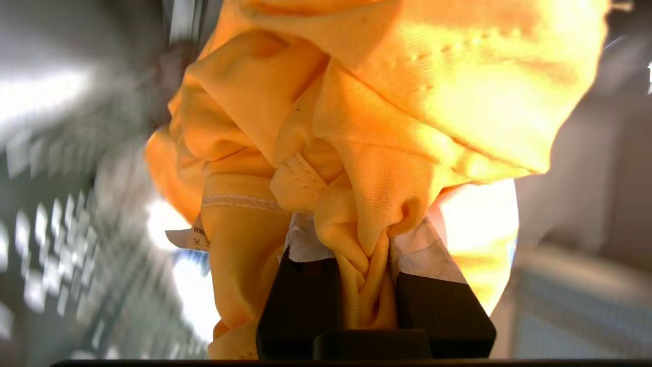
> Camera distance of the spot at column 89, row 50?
47.3 cm
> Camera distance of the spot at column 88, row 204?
49.4 cm
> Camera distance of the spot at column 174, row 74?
53.8 cm
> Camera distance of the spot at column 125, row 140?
51.6 cm
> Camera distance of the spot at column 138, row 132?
52.2 cm
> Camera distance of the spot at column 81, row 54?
46.8 cm
